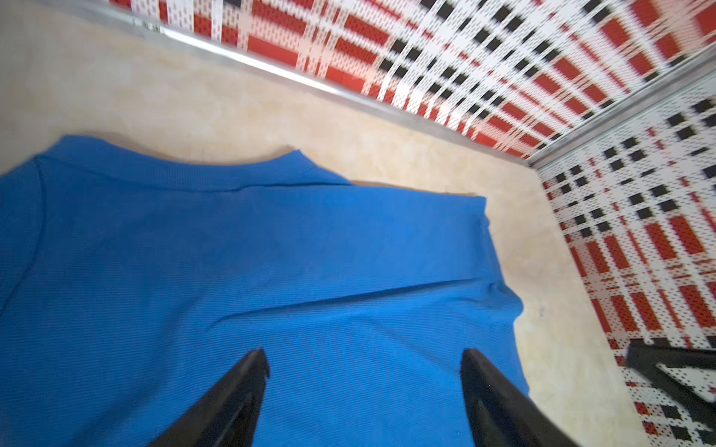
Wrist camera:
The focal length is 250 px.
(1) Which is nearer to the camera, would you say: the spot at (436, 108) or the spot at (350, 59)?
Solution: The spot at (350, 59).
(2) Tell me which of the spot at (91, 44) and the spot at (522, 67) sits nearer to the lens.
Solution: The spot at (91, 44).
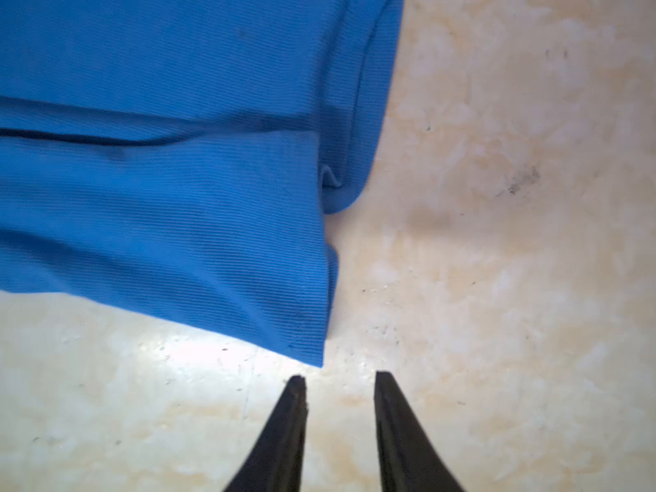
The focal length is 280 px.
(3) Which is nearer to the camera, would you say: the spot at (287, 213) or the spot at (424, 156)?
Solution: The spot at (287, 213).
(4) Tell me which of the spot at (167, 99) and the spot at (520, 362) sits nearer to the lens.
Solution: The spot at (167, 99).
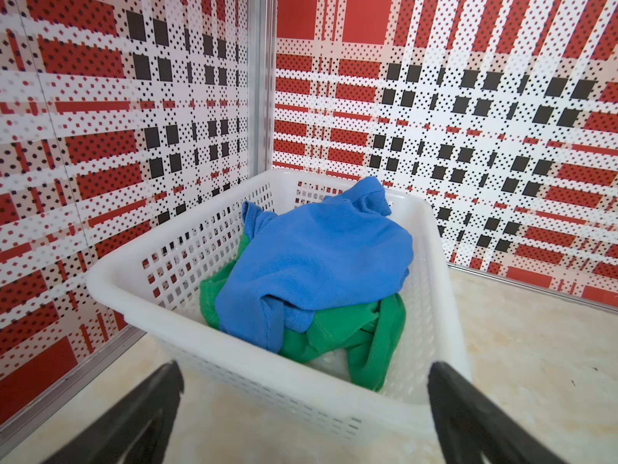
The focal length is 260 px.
(5) Which is nearer to the camera, would you say: the spot at (331, 78) or the spot at (463, 299)?
Solution: The spot at (463, 299).
(6) Tell me which of the spot at (484, 208) and the spot at (52, 79) sits nearer to the lens.
Solution: The spot at (52, 79).
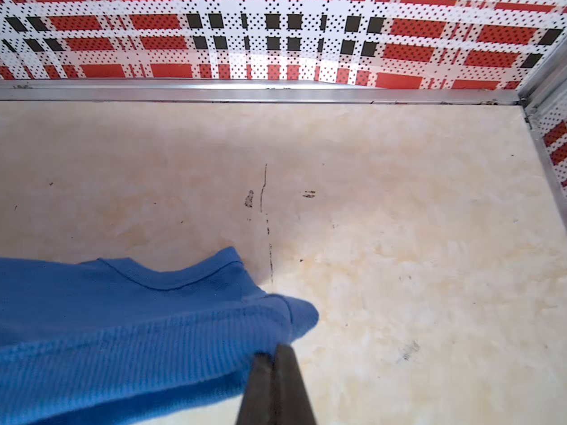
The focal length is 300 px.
(7) Which is nearer to the camera, would you say: the spot at (429, 347) or the spot at (96, 152)?
Solution: The spot at (429, 347).
(8) Tell me which of the spot at (156, 254) and the spot at (502, 39) sits nearer to the lens.
Solution: The spot at (156, 254).
